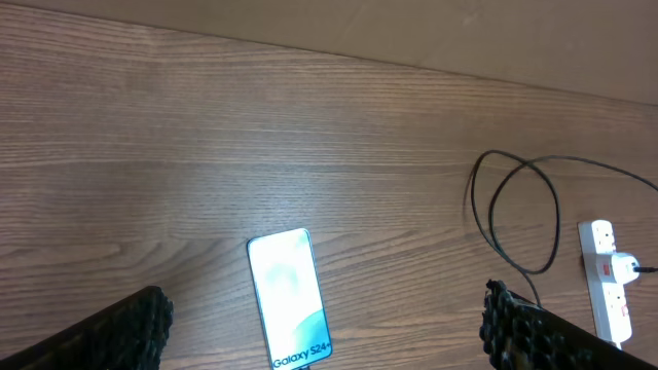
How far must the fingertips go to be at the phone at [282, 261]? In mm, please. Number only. 315
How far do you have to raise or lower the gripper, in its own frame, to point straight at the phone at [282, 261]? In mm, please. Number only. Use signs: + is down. 185
